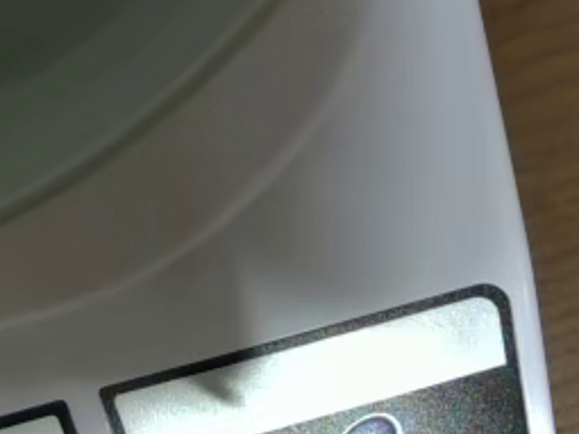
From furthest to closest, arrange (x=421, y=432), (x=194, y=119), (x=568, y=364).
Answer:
(x=568, y=364) → (x=421, y=432) → (x=194, y=119)

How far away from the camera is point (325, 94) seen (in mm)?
111

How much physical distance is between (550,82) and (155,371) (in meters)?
0.090

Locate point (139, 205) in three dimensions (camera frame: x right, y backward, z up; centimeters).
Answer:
(-2.1, -10.5, 0.2)

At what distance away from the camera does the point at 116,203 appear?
10.4 centimetres

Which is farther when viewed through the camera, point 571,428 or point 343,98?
point 571,428

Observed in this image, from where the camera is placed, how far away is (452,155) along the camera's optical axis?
11.7 cm

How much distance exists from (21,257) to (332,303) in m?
0.048

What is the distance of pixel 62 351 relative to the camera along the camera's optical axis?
0.112 metres

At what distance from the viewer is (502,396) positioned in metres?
0.125

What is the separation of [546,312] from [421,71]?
0.060 meters

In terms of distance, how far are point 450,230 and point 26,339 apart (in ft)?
0.225

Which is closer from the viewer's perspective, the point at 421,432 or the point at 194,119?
the point at 194,119

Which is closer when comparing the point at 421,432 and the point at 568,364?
the point at 421,432

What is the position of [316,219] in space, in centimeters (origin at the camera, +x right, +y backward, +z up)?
(0.4, -11.5, -0.1)

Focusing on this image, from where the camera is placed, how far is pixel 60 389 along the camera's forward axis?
113 mm

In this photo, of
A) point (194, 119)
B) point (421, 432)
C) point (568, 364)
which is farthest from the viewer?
point (568, 364)

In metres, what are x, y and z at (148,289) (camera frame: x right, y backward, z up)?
(-0.022, -0.112, -0.011)

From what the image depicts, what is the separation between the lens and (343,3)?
107mm

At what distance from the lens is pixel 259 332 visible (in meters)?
0.116

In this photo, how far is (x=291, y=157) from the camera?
0.113 meters

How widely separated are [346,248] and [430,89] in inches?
1.09
